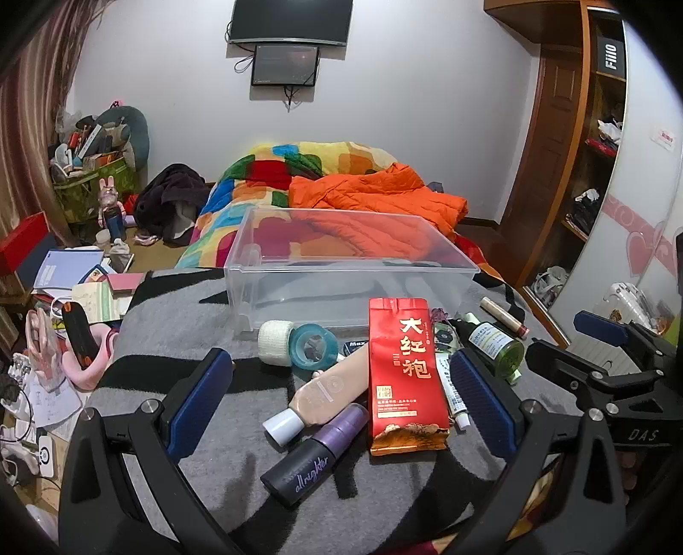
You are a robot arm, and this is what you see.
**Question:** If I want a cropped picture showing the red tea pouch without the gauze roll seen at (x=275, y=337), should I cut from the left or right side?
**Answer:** left

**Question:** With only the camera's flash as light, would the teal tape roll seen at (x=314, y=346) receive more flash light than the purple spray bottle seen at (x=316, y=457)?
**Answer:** no

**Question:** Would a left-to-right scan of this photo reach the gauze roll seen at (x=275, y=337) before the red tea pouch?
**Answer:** yes

